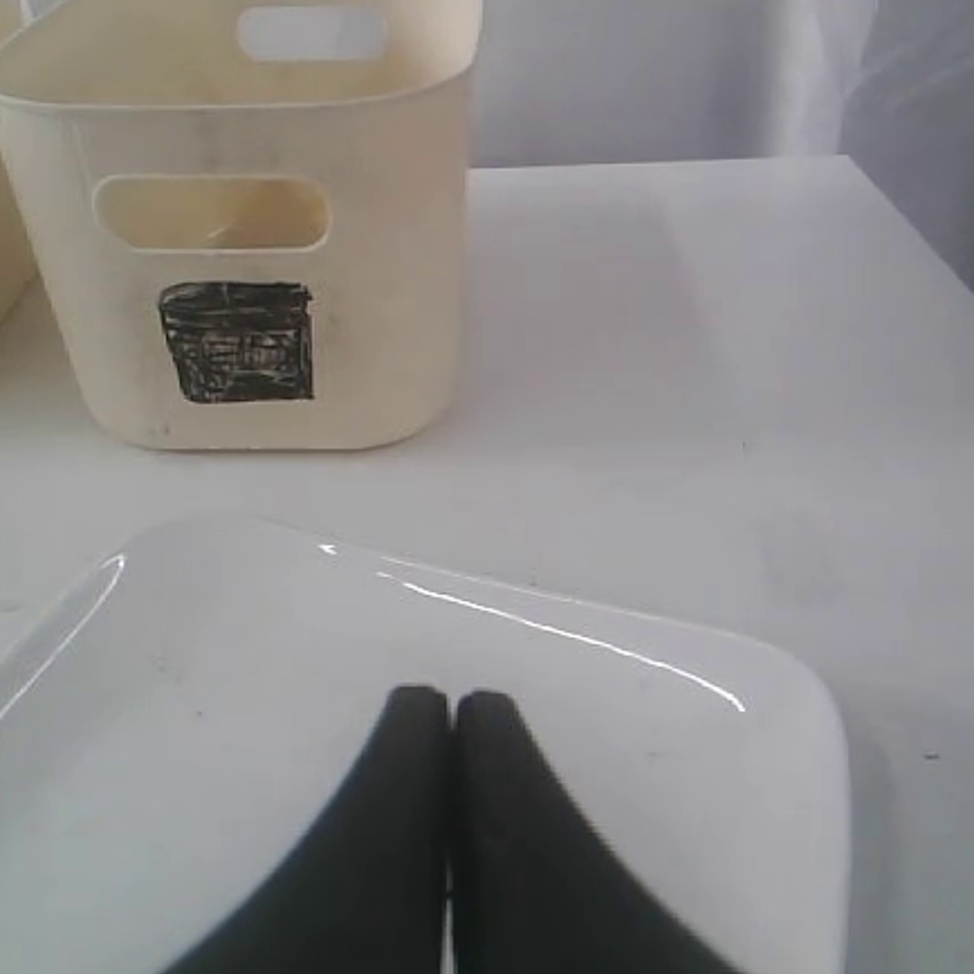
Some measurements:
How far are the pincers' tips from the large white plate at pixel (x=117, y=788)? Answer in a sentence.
The large white plate is 0.232 meters away.

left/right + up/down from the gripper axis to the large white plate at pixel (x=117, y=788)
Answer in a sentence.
It's 0.094 meters to the left and 0.127 meters down.

